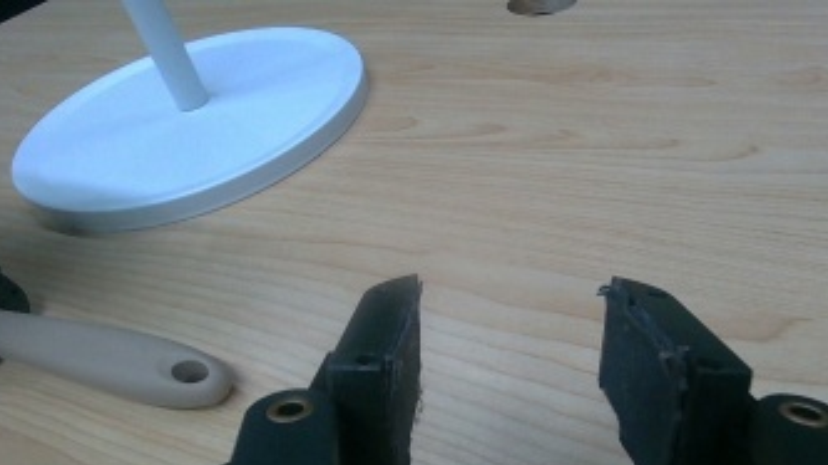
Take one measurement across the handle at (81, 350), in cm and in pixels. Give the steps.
Physical size ≈ 2.0 cm
Endpoints: (74, 380), (88, 324)
Size in the image = √((88 − 74)² + (380 − 324)²) = 58 px
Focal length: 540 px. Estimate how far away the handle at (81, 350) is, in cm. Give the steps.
Distance from the camera = focal length × physical size ÷ size in the image = 540 × 2.0 ÷ 58 = 18.6 cm
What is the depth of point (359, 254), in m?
0.23
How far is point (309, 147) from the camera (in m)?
0.28
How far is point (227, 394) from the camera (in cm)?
19.0
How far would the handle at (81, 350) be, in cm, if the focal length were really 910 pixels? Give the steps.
Distance from the camera = focal length × physical size ÷ size in the image = 910 × 2.0 ÷ 58 = 31.4 cm
